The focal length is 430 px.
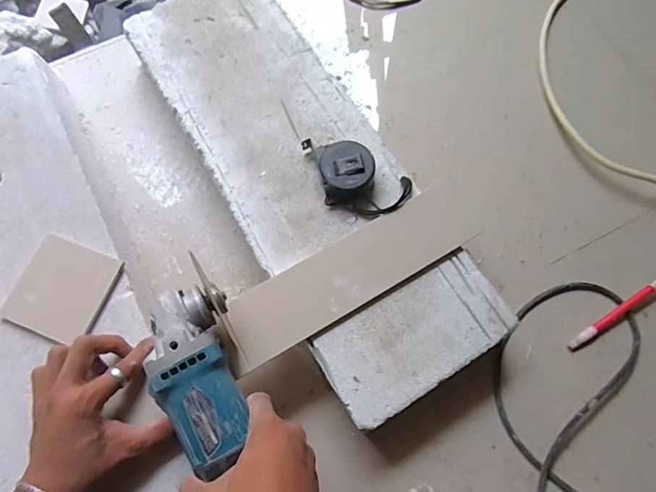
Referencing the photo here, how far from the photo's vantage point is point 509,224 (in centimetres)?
55.6

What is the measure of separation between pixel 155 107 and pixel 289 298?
36.8cm

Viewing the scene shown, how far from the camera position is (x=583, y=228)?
1.829 feet

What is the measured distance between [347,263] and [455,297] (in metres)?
0.121

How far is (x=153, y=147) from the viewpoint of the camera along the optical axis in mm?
601

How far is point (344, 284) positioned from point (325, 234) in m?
0.063

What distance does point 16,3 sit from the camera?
2.401ft

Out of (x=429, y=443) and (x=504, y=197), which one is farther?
(x=504, y=197)

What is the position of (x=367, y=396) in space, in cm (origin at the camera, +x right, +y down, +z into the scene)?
(4.0, 15.0, 43.0)

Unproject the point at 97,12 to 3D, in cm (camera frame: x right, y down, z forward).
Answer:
(-37.8, -38.2, 70.5)

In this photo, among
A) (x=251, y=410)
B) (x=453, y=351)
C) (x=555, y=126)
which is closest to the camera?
(x=251, y=410)

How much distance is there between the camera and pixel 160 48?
561mm

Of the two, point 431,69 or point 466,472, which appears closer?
point 466,472

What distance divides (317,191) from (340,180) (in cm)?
3.7

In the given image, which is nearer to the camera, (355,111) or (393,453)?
(393,453)

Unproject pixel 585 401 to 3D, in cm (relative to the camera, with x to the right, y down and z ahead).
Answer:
(28.2, 17.1, 47.2)

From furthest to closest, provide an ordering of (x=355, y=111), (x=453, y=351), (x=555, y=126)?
(x=555, y=126)
(x=355, y=111)
(x=453, y=351)

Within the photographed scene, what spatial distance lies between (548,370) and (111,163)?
61.7 centimetres

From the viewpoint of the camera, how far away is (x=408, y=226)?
1.558 ft

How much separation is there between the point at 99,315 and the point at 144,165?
22.9 cm

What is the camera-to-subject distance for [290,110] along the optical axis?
1.744 feet

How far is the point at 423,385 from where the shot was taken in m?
0.431

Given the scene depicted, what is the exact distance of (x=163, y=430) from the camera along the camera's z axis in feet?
1.312
